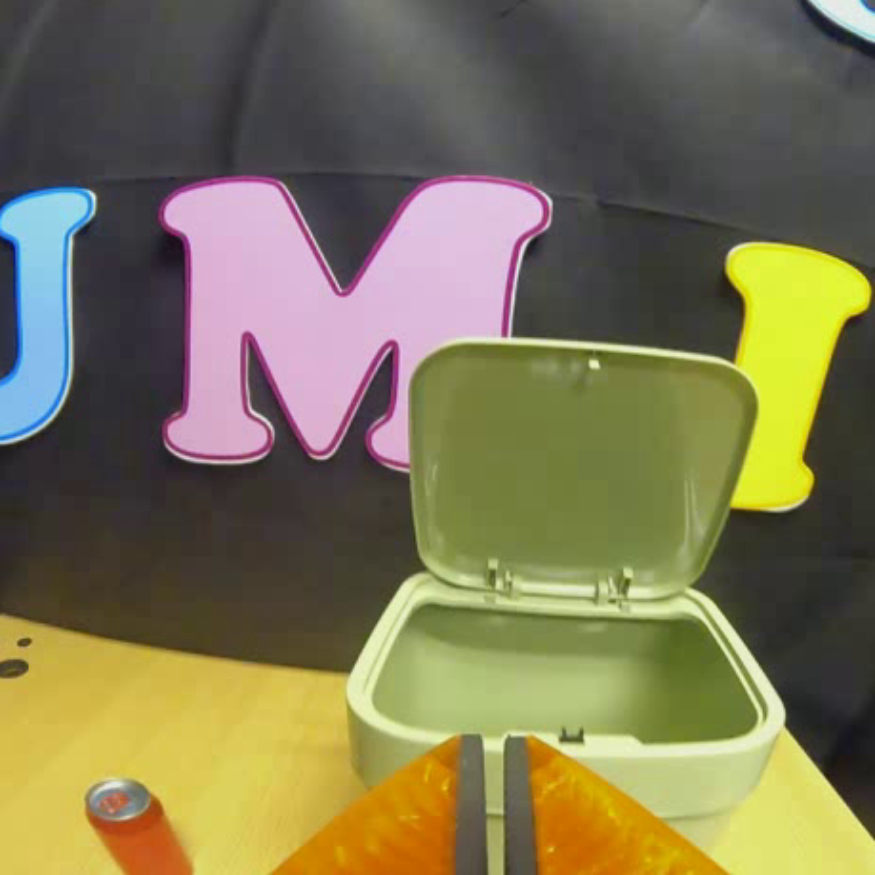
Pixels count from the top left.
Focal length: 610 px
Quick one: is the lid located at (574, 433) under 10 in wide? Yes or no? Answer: yes
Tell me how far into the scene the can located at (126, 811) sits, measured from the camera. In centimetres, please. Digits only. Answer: 31.0
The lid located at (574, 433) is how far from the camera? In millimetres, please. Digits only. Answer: 314
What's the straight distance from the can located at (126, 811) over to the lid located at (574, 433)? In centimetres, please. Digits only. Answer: 41.1
